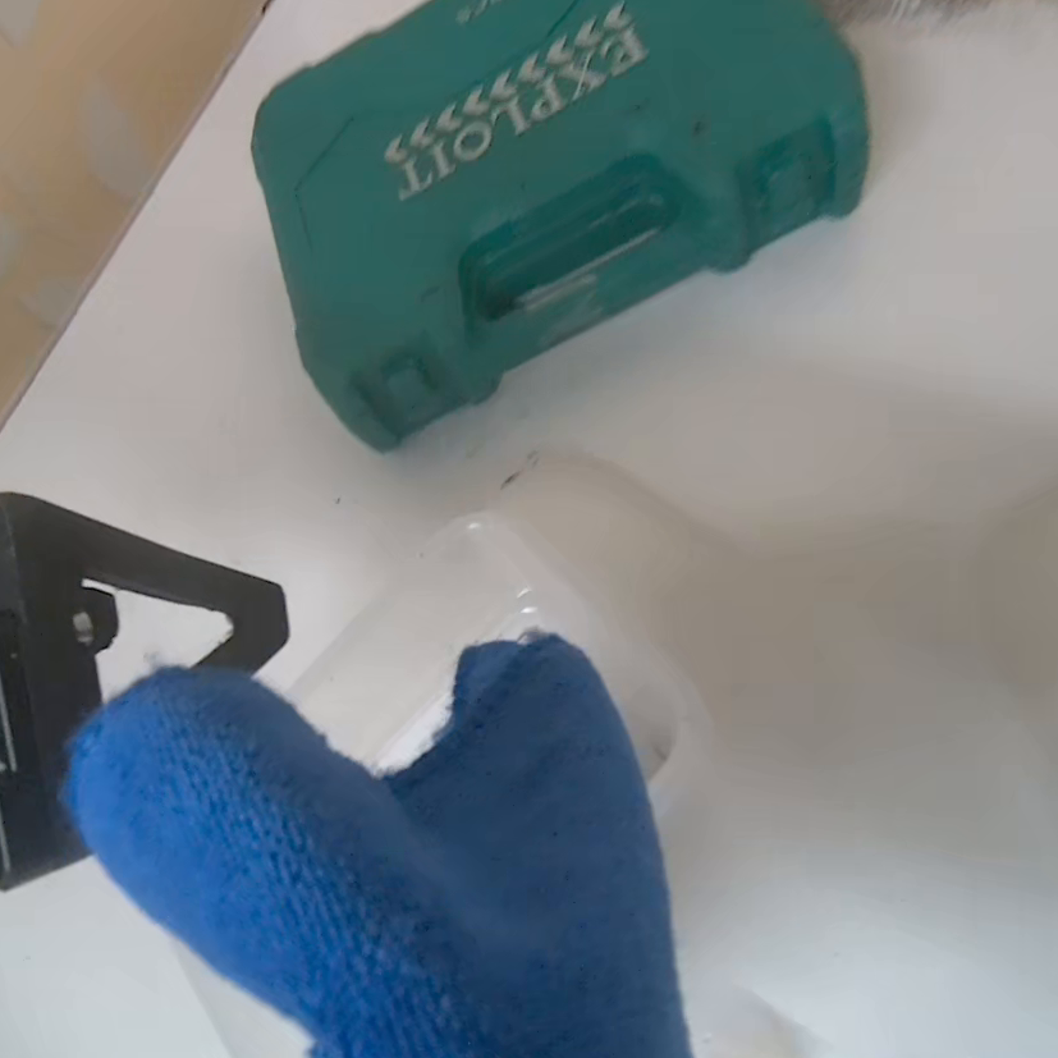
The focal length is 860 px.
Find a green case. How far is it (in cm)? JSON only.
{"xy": [560, 196], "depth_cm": 35.1}
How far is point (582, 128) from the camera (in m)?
0.357
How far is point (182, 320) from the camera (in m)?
0.483
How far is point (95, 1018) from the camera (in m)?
0.358
